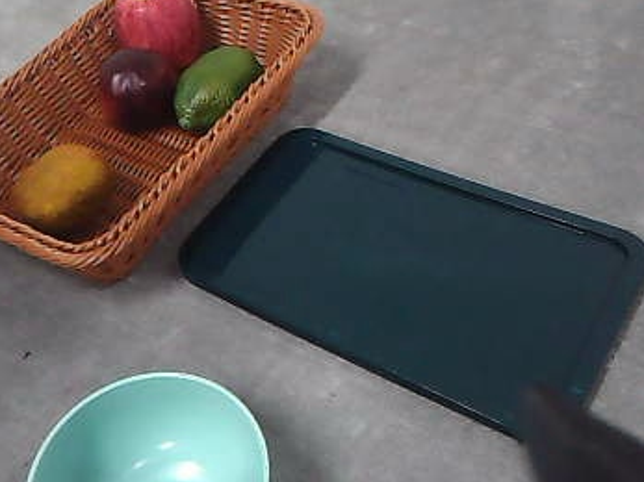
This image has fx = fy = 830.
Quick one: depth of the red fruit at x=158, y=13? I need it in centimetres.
64.5 centimetres.
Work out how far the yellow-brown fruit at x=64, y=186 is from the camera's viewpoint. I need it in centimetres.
55.0 centimetres.
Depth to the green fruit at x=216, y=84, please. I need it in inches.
23.7 inches.
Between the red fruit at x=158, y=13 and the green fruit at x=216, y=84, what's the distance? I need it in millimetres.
88 millimetres.
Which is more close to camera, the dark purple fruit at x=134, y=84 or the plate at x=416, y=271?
The plate.
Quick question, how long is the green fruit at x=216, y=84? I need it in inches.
2.9 inches.
